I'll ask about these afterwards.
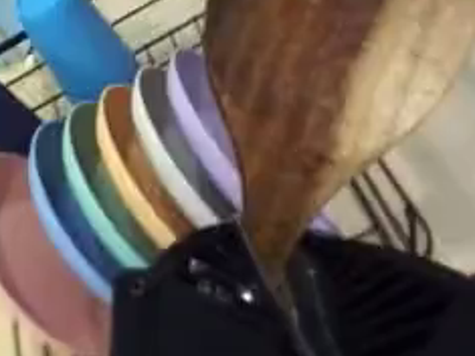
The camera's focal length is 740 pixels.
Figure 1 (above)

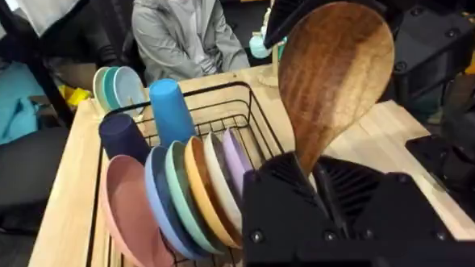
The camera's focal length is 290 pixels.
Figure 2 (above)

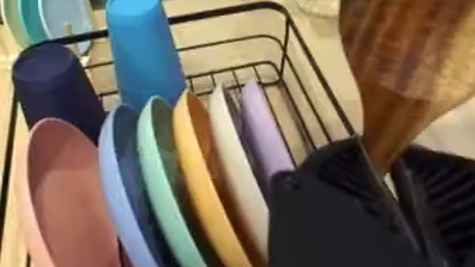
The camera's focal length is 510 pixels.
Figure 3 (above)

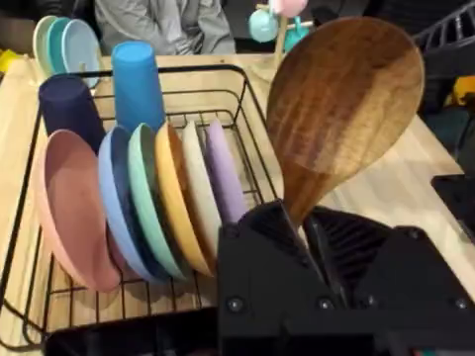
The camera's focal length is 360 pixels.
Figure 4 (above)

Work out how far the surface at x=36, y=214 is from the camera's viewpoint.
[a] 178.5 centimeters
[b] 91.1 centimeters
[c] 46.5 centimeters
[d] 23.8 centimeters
[c] 46.5 centimeters
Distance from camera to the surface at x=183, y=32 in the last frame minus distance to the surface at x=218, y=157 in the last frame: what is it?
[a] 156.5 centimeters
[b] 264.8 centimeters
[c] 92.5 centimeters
[c] 92.5 centimeters
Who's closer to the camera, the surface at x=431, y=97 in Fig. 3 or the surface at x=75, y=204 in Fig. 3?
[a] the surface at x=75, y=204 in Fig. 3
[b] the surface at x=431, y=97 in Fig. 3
[b] the surface at x=431, y=97 in Fig. 3
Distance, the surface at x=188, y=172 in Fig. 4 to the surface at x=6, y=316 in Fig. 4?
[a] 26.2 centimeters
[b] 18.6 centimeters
[a] 26.2 centimeters
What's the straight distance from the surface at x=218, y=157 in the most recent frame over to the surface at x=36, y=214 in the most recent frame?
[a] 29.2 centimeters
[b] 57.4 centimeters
[a] 29.2 centimeters
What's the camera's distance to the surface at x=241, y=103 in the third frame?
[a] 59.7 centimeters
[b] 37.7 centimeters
[b] 37.7 centimeters
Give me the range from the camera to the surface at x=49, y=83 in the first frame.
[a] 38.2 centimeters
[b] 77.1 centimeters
[b] 77.1 centimeters
